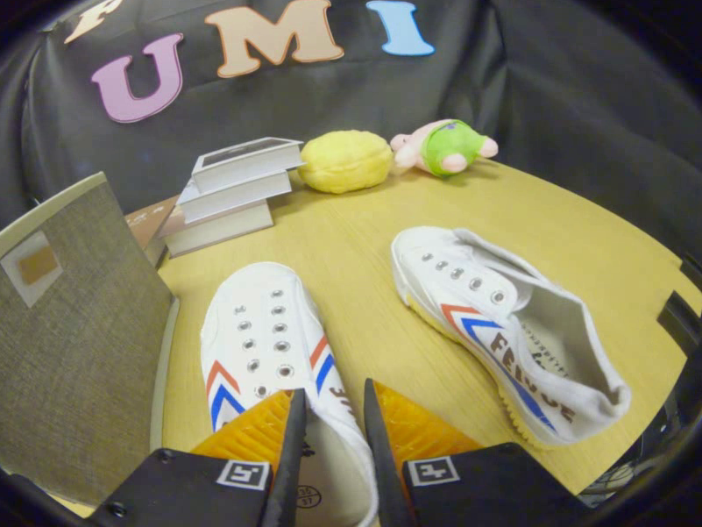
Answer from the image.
<question>Find a white shoe. Give the pixel, then the depth in cm.</question>
<answer>(273, 364), 14.3 centimetres</answer>
<question>Locate a wooden table with one point.</question>
<answer>(558, 232)</answer>
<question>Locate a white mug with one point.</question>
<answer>I can't find the white mug in this picture.</answer>
